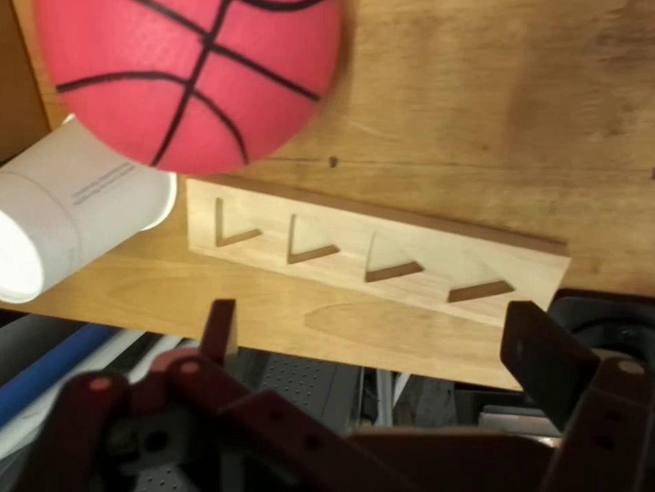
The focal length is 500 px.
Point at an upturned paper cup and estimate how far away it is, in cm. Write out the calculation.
Pixel: (56, 204)
Edges: (19, 154), (92, 260)
Size in the image = √((92 − 19)² + (260 − 154)²) = 129 px
Physical size ≈ 6.6 cm
Depth = focal length × physical size / size in the image = 500 × 6.6 / 129 = 25.6 cm
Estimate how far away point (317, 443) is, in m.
0.084
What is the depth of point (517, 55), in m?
0.224
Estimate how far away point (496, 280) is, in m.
0.276
